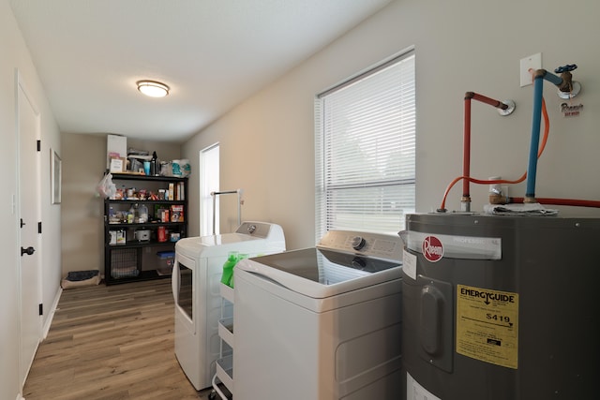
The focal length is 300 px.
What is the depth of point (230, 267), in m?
1.796
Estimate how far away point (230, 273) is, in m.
1.938
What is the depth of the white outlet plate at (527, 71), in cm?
109.4
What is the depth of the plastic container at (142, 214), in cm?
489.1
